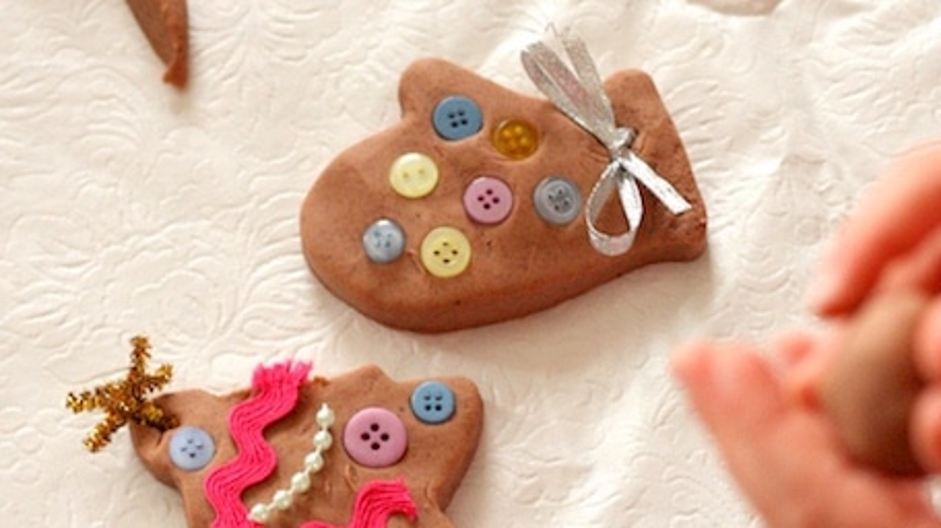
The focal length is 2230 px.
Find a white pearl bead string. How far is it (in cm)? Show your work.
Location: (300, 475)
Endpoints: (265, 522), (335, 415)
Apparent size = √((335 - 265)² + (522 - 415)²) = 128 px
Real size ≈ 3.1 cm
Distance = focal length × real size / apparent size = 2230 × 3.1 / 128 = 54.0 cm
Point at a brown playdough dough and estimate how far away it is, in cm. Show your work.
Location: (512, 242)
Endpoints: (302, 238), (690, 172)
Apparent size = √((690 - 302)² + (238 - 172)²) = 394 px
Real size ≈ 10.1 cm
Distance = focal length × real size / apparent size = 2230 × 10.1 / 394 = 57.2 cm
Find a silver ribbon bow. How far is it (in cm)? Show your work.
Location: (605, 130)
Endpoints: (558, 36), (640, 223)
Apparent size = √((640 - 558)² + (223 - 36)²) = 204 px
Real size ≈ 5.3 cm
Distance = focal length × real size / apparent size = 2230 × 5.3 / 204 = 57.9 cm
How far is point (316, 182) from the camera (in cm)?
57.6
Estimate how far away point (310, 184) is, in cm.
58.5
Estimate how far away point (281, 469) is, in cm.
54.5
